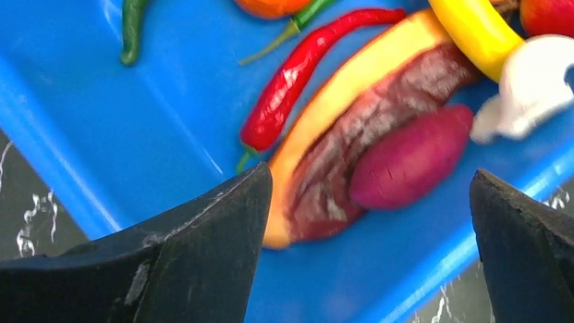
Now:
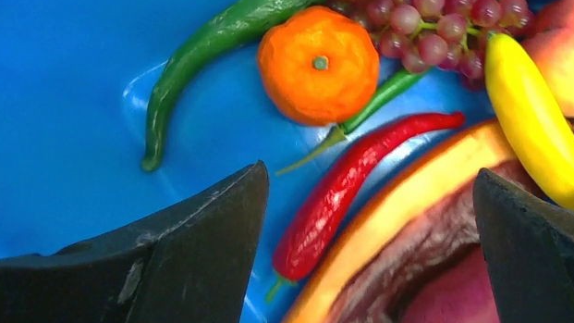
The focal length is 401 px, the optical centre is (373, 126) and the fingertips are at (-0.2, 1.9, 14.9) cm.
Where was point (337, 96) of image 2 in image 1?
out of view
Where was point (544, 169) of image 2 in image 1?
[471, 40]
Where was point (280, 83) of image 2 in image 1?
out of view
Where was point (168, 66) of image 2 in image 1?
out of view
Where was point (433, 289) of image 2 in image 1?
[379, 143]
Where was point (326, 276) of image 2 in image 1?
[287, 143]
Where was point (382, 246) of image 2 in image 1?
[335, 117]
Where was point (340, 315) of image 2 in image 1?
[303, 178]
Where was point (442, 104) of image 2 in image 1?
[383, 2]
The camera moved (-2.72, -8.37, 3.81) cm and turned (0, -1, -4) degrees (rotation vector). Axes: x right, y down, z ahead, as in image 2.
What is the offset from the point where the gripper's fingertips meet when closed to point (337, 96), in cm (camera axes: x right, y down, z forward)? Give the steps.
In image 1: out of view, so can't triangulate
Depth by eye ≈ 22.5 cm
Right of the camera = (x - centre x) × depth / focal length = (337 - 373) × 22.5 / 401 = -2.0 cm
Down from the camera = (y - centre y) × depth / focal length = (96 - 126) × 22.5 / 401 = -1.7 cm
From the fingertips = (right, down, depth) - fingertips = (-2.0, -1.7, 22.5) - (-0.2, 1.9, 14.9) = (-1.8, -3.6, 7.6) cm
Would closing now pinch that exact spot? no
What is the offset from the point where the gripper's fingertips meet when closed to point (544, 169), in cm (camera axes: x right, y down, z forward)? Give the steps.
In image 1: (471, 40)
Lens distortion: small
Without the rotation = (471, 40) rotated by (0, 1, 4) degrees = (484, 47)
Parallax in y = 47 - 169 = -122 px
Pixels from centre = 47 - 126 = -79 px
Depth = (focal length × move down - pixels from centre × move ahead) / parallax = (401 × (-8.37) - (-79) × 3.81) / (-122) = (-3356.37 - (-300.99)) / (-122) = -3055.38 / (-122) = 25.0 cm
Right of the camera = (x - centre x) × depth / focal length = (544 - 373) × 25.0 / 401 = 10.7 cm
Down from the camera = (y - centre y) × depth / focal length = (169 - 126) × 25.0 / 401 = 2.7 cm
From the fingertips = (right, down, depth) - fingertips = (10.7, 2.7, 25.0) - (-0.2, 1.9, 14.9) = (10.9, 0.8, 10.1) cm
Would closing now pinch that exact spot? no
